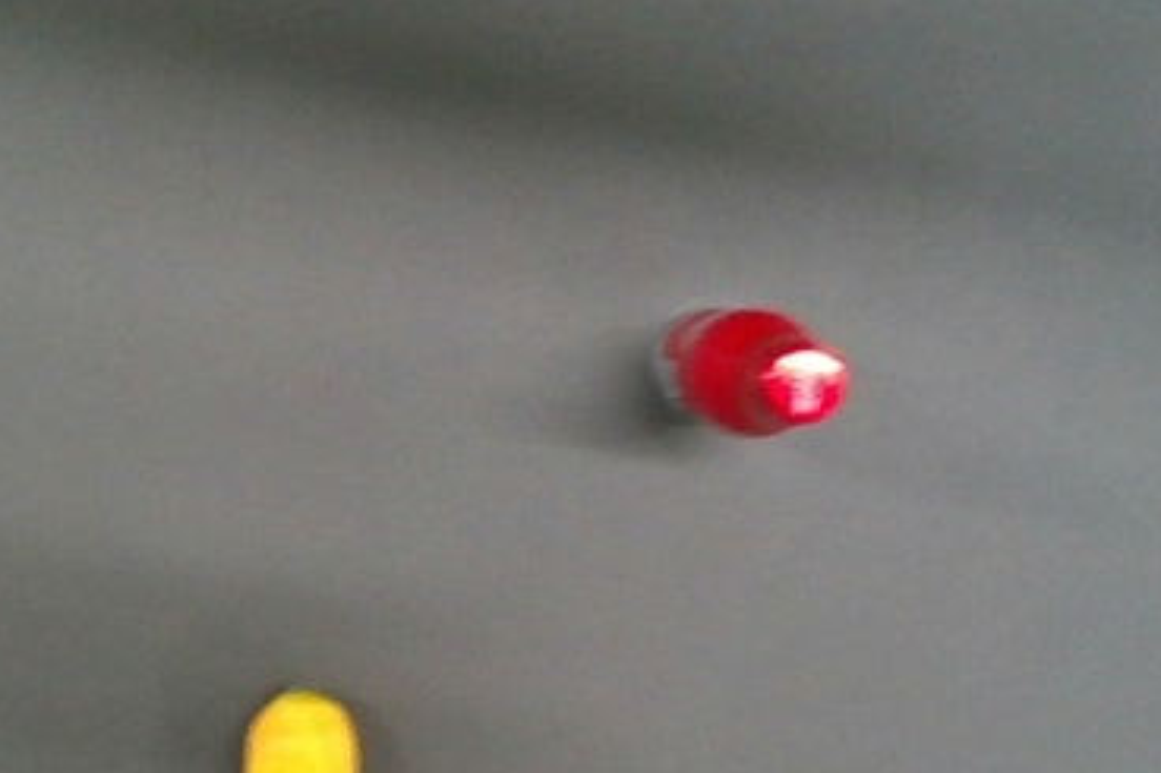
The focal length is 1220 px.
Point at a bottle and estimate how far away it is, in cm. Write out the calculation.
Location: (746, 370)
Opposite edges: (725, 430), (778, 315)
Apparent size = sqrt((778 - 725)**2 + (430 - 315)**2) = 127 px
Real size ~ 4.6 cm
Depth = focal length * real size / apparent size = 1220 * 4.6 / 127 = 44.2 cm
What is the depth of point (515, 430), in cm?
59.3
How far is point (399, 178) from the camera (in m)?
0.579
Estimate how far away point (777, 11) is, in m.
0.568
